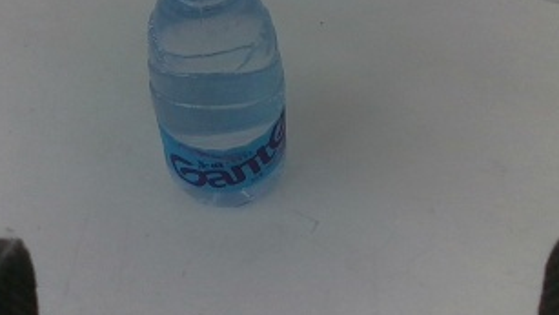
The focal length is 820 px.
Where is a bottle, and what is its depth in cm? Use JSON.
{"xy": [215, 64], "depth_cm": 35.9}
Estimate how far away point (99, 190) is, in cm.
45.5
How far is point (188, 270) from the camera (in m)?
0.43
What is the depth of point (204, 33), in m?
0.35
